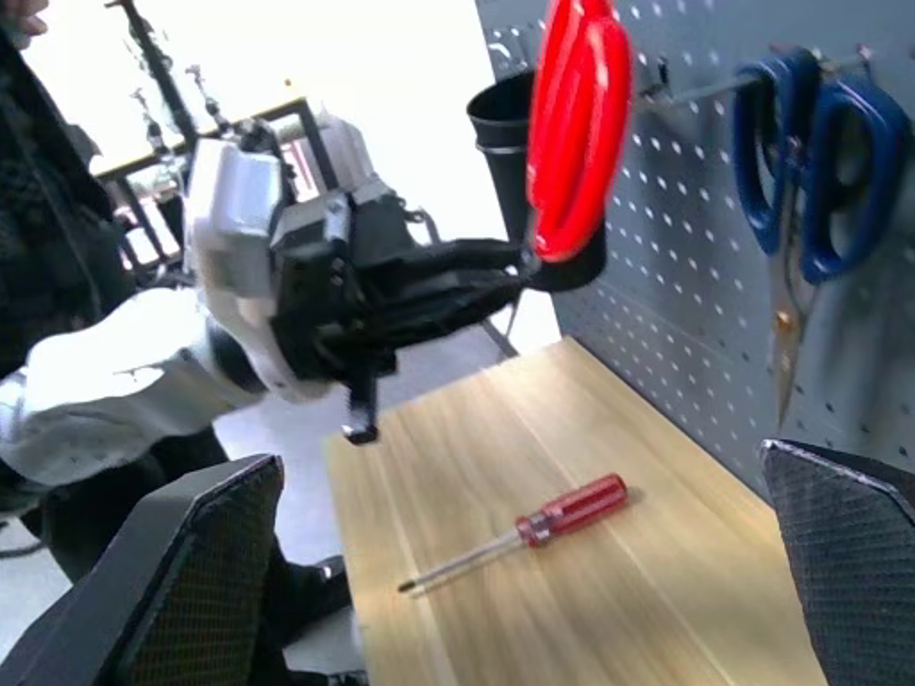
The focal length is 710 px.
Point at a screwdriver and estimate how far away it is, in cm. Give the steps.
Location: (587, 504)
Endpoints: (399, 590), (625, 487)
Size in the image = √((625 - 399)² + (590 - 487)²) = 248 px
Actual size ≈ 17.7 cm
Distance = focal length · actual size / size in the image = 710 · 17.7 / 248 = 50.7 cm
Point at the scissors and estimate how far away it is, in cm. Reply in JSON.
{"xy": [583, 90], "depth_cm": 26.2}
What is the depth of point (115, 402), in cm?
34.1
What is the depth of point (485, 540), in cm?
51.9
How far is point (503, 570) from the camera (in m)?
0.489
